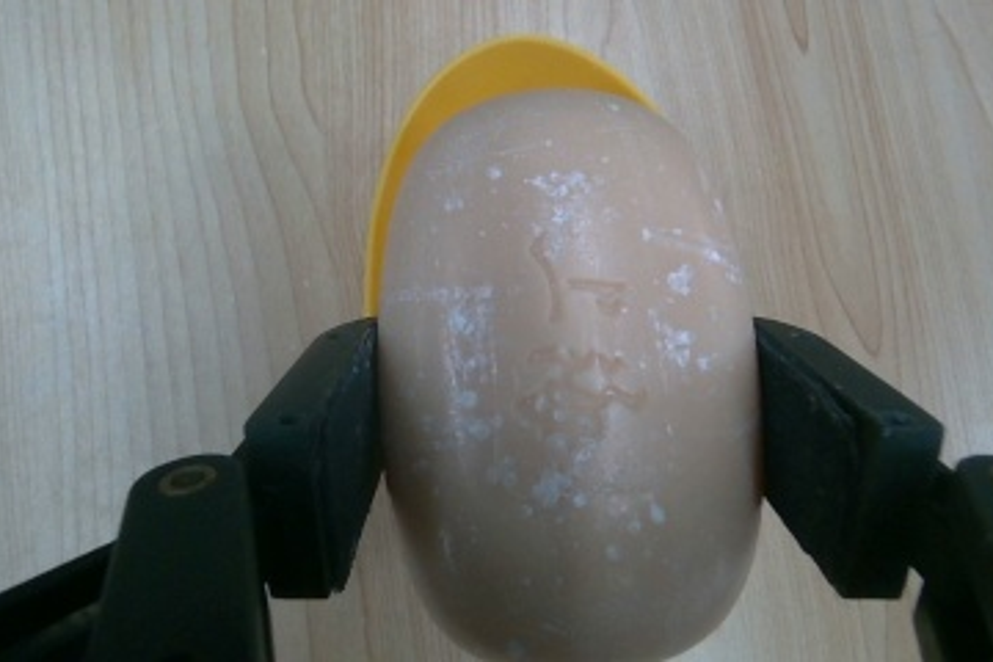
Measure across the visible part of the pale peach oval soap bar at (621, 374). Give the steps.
True size ≈ 4.9 cm
Opposite edges: (381, 380), (753, 371)
Size in the image = √((753 - 381)² + (380 - 371)²) = 372 px
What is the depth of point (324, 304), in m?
0.169
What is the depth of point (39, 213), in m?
0.170
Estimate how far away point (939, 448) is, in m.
0.064
